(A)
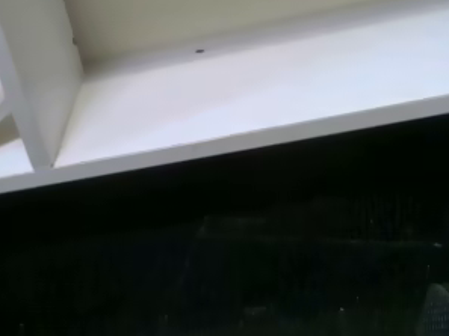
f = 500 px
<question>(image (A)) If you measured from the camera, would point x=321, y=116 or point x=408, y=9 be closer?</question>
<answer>Point x=321, y=116.</answer>
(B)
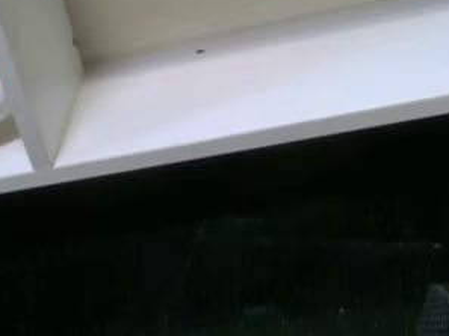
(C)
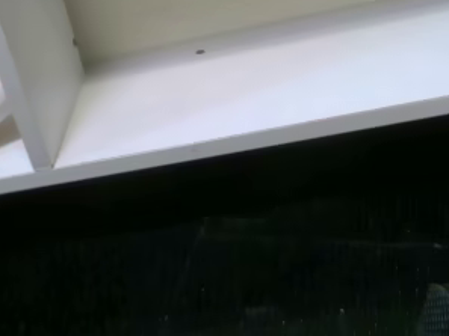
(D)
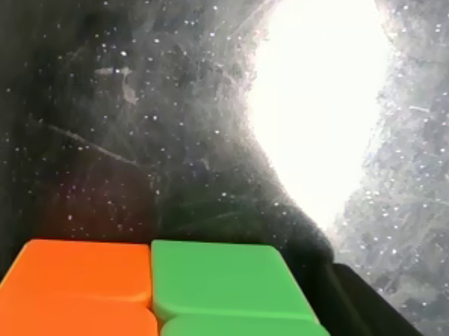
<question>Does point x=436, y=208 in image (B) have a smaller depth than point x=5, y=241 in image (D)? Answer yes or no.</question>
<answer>No.</answer>
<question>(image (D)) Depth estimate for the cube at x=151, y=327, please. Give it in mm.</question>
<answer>~76 millimeters.</answer>
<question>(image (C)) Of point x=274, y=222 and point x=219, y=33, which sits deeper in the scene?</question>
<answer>Point x=219, y=33.</answer>
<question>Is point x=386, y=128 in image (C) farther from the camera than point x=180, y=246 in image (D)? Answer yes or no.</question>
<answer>Yes.</answer>
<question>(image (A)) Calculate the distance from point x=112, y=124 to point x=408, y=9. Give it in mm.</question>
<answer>~290 millimeters.</answer>
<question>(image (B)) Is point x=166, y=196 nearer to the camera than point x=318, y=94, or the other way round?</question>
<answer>Point x=318, y=94.</answer>
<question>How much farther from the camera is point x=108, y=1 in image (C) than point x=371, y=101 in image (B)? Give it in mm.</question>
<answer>125 millimeters.</answer>
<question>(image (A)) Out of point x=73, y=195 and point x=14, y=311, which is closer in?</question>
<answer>Point x=14, y=311.</answer>
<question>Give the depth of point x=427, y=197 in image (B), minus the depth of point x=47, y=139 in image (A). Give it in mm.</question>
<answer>74 millimeters.</answer>
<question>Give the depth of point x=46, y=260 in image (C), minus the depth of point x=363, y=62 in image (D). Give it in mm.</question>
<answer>266 millimeters.</answer>
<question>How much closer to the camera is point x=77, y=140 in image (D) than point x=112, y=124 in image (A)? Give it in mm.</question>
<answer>248 millimeters.</answer>
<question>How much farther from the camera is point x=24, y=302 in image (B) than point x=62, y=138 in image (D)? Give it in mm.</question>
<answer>240 millimeters.</answer>
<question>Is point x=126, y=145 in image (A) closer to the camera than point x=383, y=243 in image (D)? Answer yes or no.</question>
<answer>No.</answer>
